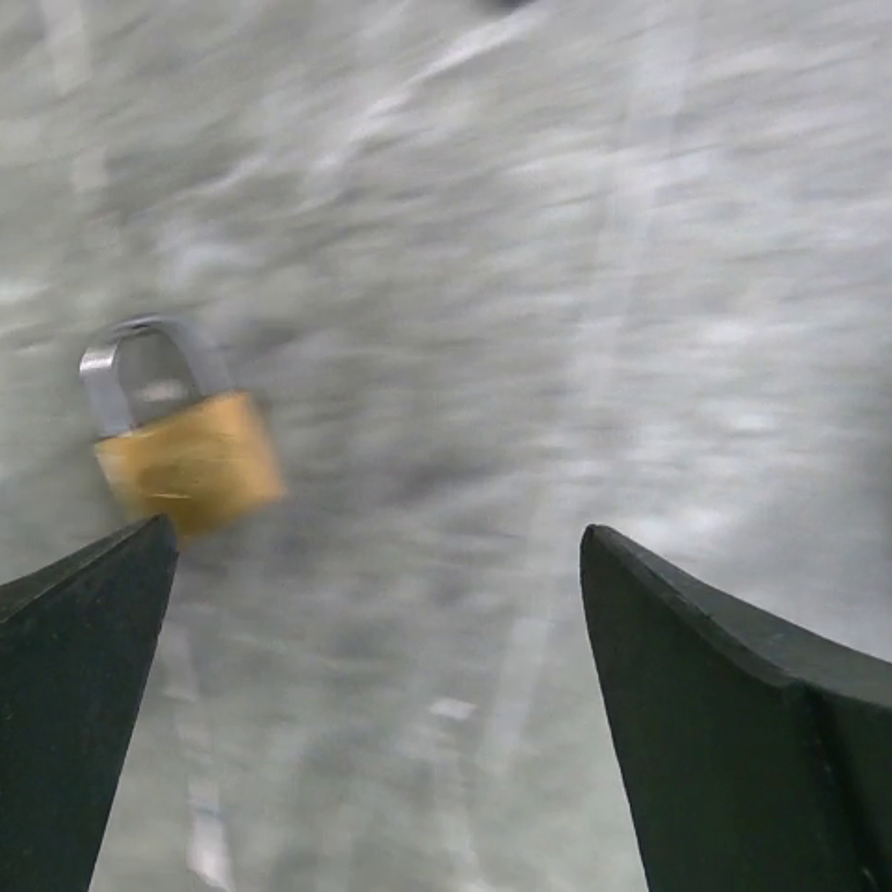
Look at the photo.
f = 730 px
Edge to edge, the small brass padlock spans 40mm.
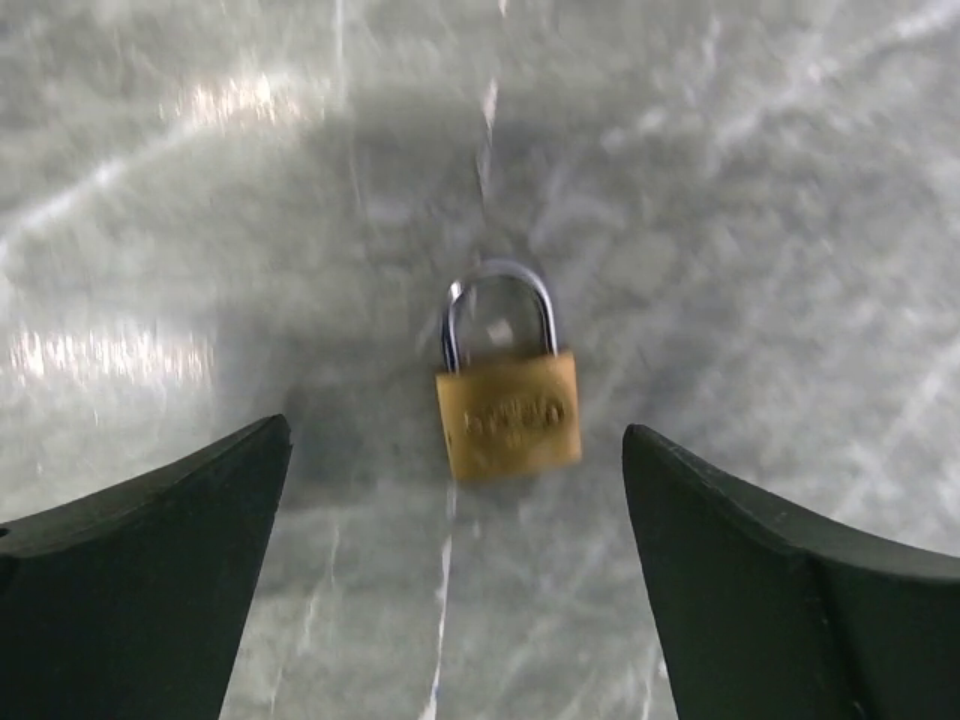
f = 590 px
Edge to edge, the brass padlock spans 35mm.
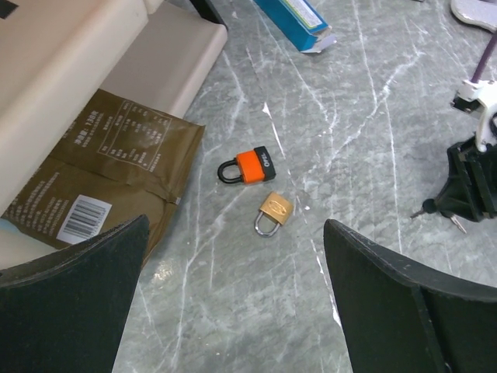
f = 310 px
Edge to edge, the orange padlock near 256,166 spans 41mm.
